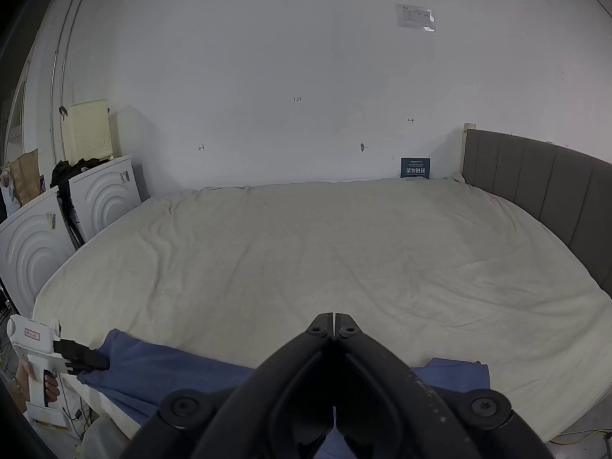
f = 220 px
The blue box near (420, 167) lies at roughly 1178 mm from the camera.
